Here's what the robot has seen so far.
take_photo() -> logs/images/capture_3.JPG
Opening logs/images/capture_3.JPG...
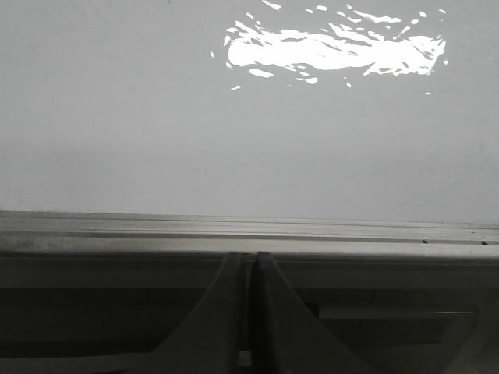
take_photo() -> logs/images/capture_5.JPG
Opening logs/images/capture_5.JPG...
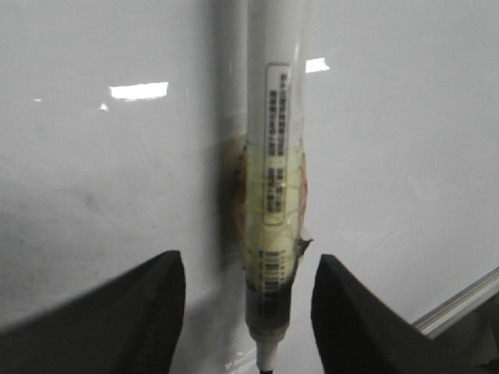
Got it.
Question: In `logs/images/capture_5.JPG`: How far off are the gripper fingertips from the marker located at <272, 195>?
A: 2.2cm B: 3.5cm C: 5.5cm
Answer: B

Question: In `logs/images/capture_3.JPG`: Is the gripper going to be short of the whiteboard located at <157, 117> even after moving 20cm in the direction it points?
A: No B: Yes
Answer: A

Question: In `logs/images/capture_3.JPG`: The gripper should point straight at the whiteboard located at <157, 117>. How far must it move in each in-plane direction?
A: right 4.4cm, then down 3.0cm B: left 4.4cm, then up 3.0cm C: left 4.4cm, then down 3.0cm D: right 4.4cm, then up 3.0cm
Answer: B

